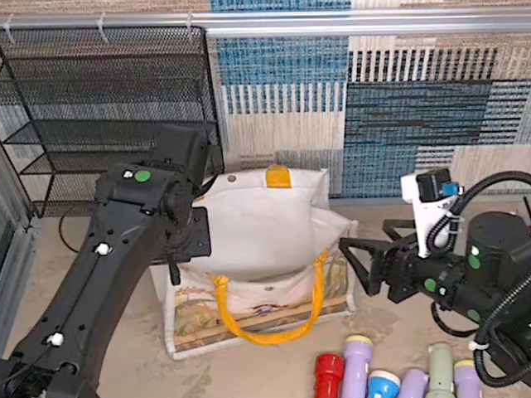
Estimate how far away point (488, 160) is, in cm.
121.7
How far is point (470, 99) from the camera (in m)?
1.107
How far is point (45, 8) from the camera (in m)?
0.949
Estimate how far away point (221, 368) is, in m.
1.006
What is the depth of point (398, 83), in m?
1.075
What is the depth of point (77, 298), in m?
0.543
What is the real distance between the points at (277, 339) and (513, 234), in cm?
46.7
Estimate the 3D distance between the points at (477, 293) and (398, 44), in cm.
53.2
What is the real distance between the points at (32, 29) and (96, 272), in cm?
56.3
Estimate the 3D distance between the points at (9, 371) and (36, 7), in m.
0.673
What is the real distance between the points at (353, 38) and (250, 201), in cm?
30.9
